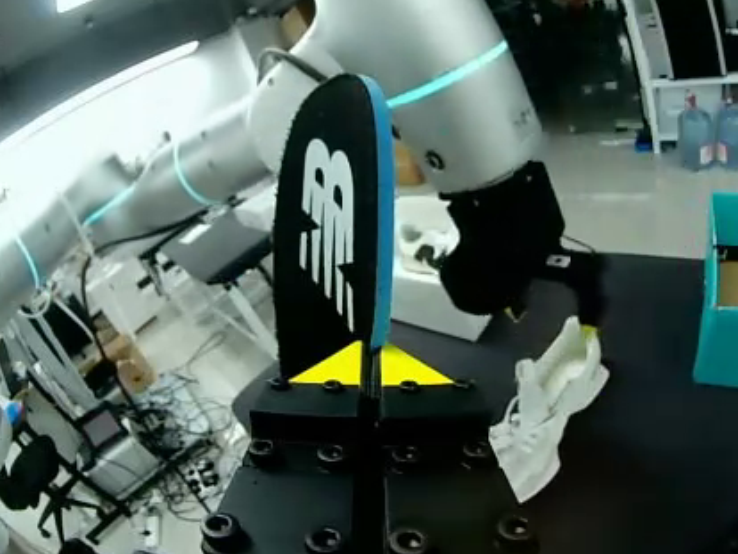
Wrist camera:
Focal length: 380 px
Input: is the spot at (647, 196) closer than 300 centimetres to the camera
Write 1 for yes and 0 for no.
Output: 1
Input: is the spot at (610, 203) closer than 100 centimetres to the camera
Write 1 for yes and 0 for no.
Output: 0
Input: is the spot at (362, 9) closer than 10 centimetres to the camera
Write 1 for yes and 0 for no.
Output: 0
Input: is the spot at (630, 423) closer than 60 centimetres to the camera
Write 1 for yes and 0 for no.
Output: 1
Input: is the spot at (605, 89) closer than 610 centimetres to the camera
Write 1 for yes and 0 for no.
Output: 1
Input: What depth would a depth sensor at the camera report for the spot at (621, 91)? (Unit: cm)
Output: 249 centimetres.
